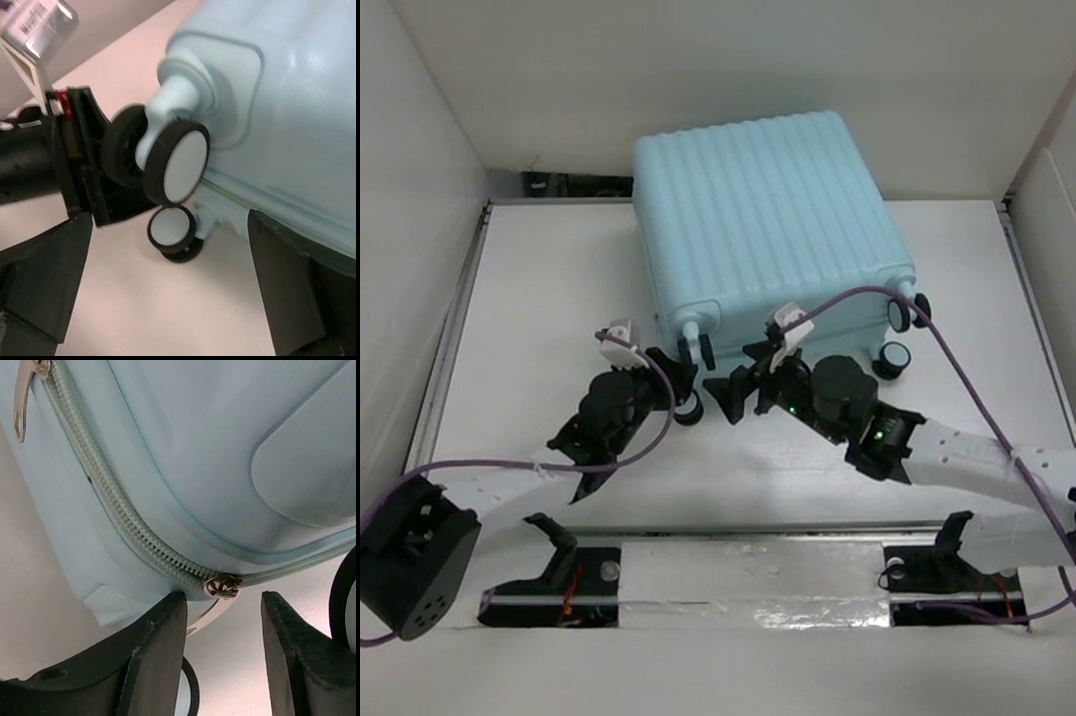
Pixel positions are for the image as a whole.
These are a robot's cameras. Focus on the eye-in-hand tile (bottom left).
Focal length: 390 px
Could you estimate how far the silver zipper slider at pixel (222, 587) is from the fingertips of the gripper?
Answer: 0.5 centimeters away.
